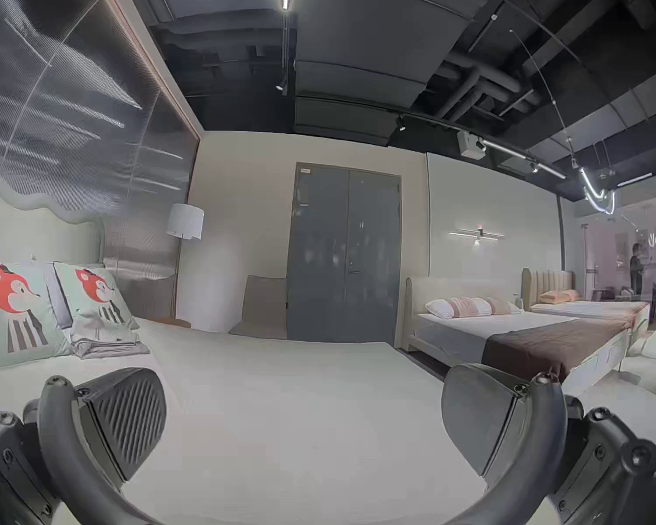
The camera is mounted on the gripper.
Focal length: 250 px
nearer the camera? the point at (520,228) or the point at (427,404)
point at (427,404)
The point at (353,150) — depth (feet)?
10.4
Need to know if the point at (289,448) is further from the camera than the point at (164,250). Answer yes or no.
No
I'd like to know how much farther the point at (437,125) is than the point at (426,434) from where the camera is. (Unit: feet)
9.5
